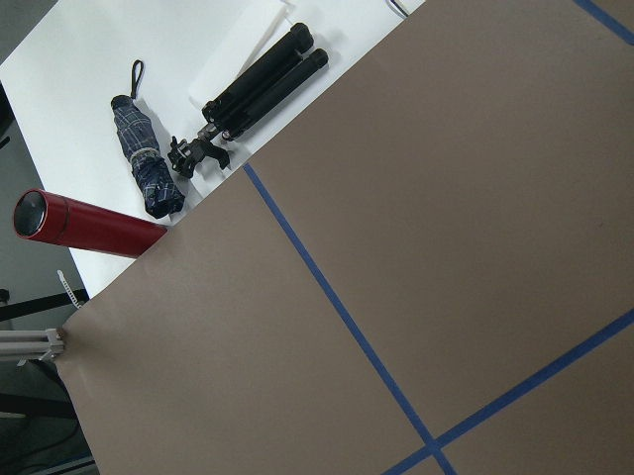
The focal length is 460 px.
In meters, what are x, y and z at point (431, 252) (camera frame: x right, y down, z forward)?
(0.123, 0.014, 0.497)

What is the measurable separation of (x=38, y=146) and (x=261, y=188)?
617 millimetres

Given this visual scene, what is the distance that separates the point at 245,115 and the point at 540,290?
0.481 meters

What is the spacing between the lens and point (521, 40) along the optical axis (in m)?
0.498

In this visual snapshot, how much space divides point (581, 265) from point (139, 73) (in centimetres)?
79.0

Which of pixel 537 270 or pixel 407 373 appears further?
pixel 407 373

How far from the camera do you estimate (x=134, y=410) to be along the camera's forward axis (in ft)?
2.007

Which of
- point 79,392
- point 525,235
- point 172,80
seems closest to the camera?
point 525,235

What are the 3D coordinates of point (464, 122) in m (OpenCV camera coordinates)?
(0.161, -0.130, 0.507)

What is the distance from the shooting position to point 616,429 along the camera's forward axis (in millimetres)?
408

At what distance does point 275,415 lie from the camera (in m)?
0.534

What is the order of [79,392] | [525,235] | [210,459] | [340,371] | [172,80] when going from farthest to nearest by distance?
[172,80]
[79,392]
[210,459]
[340,371]
[525,235]

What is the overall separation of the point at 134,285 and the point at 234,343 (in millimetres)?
183

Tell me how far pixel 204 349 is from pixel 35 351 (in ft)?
0.820

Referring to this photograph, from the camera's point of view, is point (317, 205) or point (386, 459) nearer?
point (386, 459)

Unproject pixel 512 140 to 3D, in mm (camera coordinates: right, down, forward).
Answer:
(205, -105, 484)

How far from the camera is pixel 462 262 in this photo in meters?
0.483

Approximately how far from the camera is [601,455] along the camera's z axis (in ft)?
1.344

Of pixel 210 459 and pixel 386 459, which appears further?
pixel 210 459

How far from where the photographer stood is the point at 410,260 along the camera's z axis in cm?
50.4

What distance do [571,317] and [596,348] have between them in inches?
1.36

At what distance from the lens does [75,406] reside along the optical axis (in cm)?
65.0

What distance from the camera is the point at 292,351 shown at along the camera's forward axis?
53.9 centimetres
